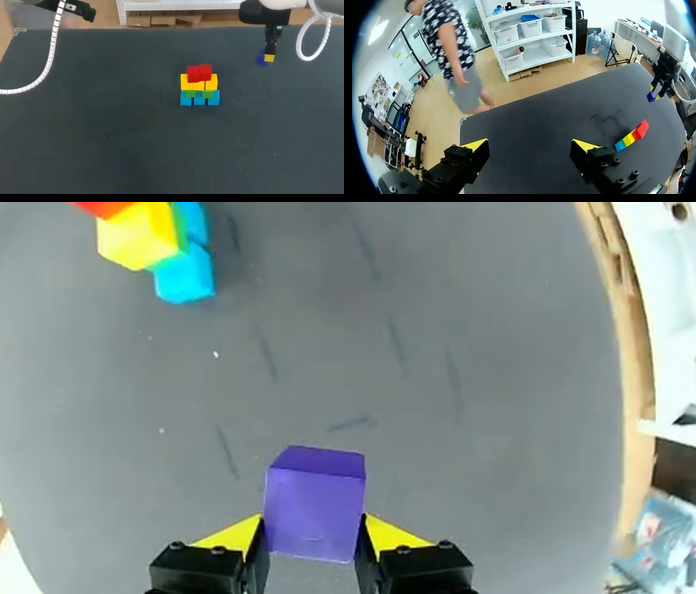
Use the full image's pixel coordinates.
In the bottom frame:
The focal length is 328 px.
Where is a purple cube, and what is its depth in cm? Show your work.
Pixel: (315, 499)
Edges: (264, 499), (362, 510)
Size in pixels = sqrt((362 - 264)^2 + (510 - 499)^2) = 99 px
Physical size ≈ 2.9 cm
Distance = focal length * physical size / size in pixels = 328 * 2.9 / 99 = 9.6 cm
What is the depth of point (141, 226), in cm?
11.7
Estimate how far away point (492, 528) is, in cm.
22.0
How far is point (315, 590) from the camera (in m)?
0.229
